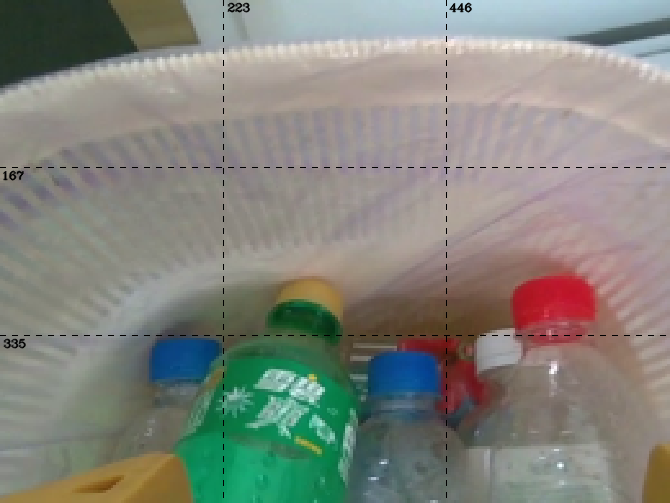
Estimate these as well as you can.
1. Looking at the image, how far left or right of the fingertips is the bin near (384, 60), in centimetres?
Left: 0.7 cm.
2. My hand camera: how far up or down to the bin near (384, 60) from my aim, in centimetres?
Up: 5.2 cm.
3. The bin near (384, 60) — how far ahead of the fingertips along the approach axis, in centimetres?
8.1 cm.
